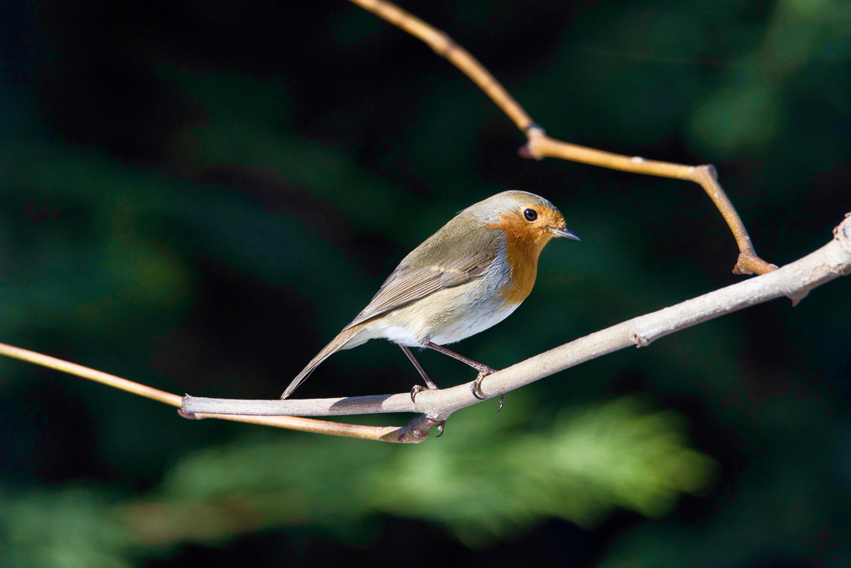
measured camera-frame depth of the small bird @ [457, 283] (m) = 0.384
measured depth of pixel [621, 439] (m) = 0.480
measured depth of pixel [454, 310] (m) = 0.372
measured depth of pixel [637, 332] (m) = 0.234
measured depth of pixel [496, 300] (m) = 0.366
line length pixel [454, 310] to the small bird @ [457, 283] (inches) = 0.6
